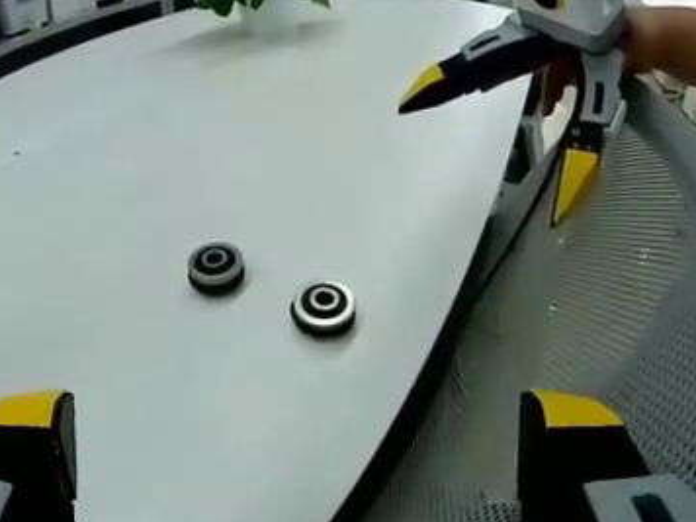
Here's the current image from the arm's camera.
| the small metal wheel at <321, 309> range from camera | 268 millimeters |
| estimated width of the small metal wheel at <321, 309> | 42 millimeters |
